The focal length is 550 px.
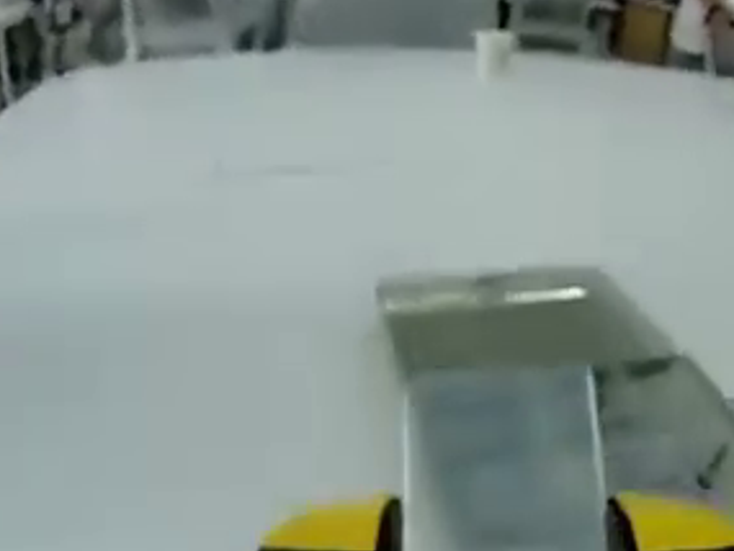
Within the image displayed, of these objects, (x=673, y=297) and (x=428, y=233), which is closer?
(x=673, y=297)

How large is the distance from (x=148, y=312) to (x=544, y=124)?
0.59m

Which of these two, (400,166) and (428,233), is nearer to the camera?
(428,233)

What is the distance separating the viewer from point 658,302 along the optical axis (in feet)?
1.28

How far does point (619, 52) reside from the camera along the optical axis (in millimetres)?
3813

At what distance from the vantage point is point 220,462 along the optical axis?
28.7cm

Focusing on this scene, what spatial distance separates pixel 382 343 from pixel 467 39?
114.0cm

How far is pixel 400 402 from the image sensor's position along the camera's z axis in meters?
0.32

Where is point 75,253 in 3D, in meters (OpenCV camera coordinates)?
(-0.274, -0.018, 0.458)

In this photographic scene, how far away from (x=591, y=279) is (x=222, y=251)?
0.30 metres

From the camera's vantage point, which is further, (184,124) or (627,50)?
(627,50)

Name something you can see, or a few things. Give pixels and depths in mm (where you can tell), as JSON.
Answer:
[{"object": "clear grey plastic compartment box", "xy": [542, 438]}, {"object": "paper cup", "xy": [495, 52], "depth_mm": 918}, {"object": "white table", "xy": [117, 338], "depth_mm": 367}]

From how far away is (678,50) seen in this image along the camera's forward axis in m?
1.34

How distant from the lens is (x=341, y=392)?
33.0 cm

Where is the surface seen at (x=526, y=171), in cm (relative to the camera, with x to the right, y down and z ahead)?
(17.7, -11.8, 59.0)

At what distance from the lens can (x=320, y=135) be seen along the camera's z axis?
67.7 cm

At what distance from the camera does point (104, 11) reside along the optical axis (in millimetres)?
3967

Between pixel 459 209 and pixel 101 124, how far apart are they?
567mm
